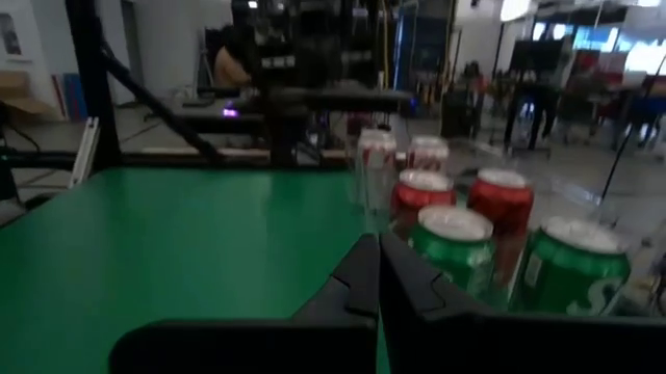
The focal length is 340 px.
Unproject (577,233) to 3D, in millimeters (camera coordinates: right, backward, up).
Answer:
(178, -248, -34)

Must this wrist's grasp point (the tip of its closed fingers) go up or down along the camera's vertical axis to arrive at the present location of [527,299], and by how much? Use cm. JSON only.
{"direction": "down", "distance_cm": 7.1}

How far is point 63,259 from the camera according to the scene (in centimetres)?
39.0

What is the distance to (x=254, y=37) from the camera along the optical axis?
0.52m

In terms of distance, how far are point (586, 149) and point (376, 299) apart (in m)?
6.04

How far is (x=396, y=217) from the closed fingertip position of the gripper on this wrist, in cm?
23.1

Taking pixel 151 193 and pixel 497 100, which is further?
pixel 497 100

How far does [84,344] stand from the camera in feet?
0.92

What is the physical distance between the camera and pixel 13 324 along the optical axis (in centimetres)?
29.7

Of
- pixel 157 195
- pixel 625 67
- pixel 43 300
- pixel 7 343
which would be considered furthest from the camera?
pixel 625 67

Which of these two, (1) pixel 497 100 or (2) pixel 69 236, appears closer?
(2) pixel 69 236

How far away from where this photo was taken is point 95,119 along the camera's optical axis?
64.0 cm

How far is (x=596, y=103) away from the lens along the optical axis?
4.30 meters

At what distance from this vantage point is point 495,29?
4522 millimetres

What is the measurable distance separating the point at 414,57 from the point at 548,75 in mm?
1750

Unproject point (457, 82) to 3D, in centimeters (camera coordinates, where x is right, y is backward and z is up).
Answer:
(171.0, -475.6, 148.2)

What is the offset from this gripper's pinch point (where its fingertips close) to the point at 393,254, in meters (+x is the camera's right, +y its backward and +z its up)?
(0.004, 0.022, 0.001)

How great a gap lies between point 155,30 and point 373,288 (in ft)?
17.92

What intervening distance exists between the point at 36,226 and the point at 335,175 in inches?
19.83

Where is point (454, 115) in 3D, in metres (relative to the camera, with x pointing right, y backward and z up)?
(1.636, -4.679, 0.995)

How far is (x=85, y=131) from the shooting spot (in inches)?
24.95

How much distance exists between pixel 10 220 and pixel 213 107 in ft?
2.33

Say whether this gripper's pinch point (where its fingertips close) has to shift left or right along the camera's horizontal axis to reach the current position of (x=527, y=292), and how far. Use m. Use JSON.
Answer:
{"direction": "right", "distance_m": 0.141}

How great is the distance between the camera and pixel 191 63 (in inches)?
181.75

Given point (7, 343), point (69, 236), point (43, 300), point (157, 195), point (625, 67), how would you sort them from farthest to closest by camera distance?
point (625, 67)
point (157, 195)
point (69, 236)
point (43, 300)
point (7, 343)

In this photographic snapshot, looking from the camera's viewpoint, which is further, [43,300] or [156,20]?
[156,20]

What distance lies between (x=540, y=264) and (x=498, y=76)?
5.06 meters
